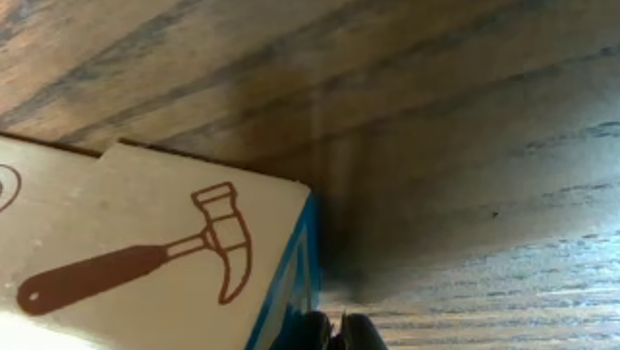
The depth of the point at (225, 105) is 7.9 centimeters.
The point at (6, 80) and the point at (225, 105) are 3.5 centimeters apart.
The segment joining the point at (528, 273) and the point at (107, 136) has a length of 6.2 centimeters.
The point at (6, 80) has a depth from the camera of 9.0 centimeters.
